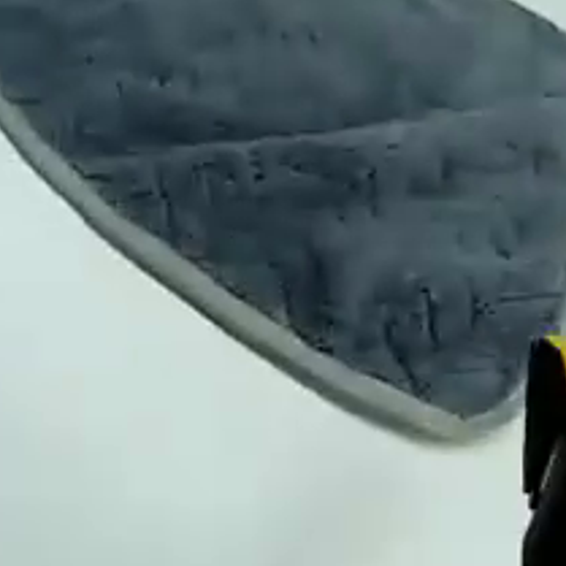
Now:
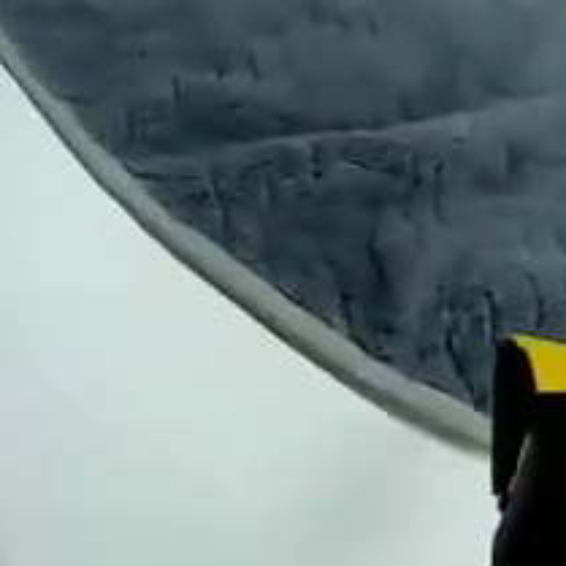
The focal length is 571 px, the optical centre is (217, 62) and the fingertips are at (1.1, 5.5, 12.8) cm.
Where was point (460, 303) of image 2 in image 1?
[397, 299]
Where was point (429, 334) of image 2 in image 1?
[368, 327]
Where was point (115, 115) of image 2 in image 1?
[63, 117]
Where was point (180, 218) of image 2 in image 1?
[125, 215]
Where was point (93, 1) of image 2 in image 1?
[42, 7]
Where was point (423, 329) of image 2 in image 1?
[363, 322]
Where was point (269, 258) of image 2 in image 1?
[213, 255]
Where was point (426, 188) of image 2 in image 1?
[362, 192]
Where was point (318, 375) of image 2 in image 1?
[262, 366]
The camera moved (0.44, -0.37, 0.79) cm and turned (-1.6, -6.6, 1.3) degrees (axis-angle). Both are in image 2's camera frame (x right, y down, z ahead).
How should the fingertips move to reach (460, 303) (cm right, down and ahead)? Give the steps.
Same point in image 1: (397, 299)
Lens distortion: too large to triangulate
Depth by eye: about 15.6 cm
Right of the camera: about 7.6 cm
Down from the camera: about 7.6 cm
From the fingertips = (right, down, depth) - fingertips = (7.6, 7.6, 15.6) - (1.1, 5.5, 12.8) = (6.5, 2.1, 2.8) cm
Between the fingers? no
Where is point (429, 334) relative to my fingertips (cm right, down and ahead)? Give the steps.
Same point in image 1: (368, 327)
Lens distortion: too large to triangulate
Depth by eye: about 14.9 cm
Right of the camera: about 6.4 cm
Down from the camera: about 8.2 cm
From the fingertips = (right, down, depth) - fingertips = (6.4, 8.2, 14.9) - (1.1, 5.5, 12.8) = (5.3, 2.7, 2.1) cm
Between the fingers? no
